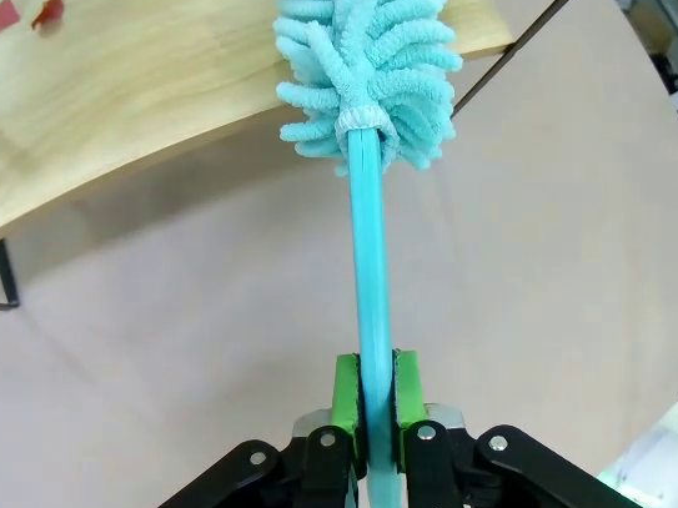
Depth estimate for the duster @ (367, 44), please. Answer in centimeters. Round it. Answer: 13 cm
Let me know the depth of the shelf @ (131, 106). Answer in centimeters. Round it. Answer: 20 cm
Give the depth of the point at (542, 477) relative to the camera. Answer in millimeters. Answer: 84 mm
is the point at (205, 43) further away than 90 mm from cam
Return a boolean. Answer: true
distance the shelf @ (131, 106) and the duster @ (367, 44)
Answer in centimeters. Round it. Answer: 13 cm
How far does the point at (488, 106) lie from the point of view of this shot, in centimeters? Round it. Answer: 42 cm
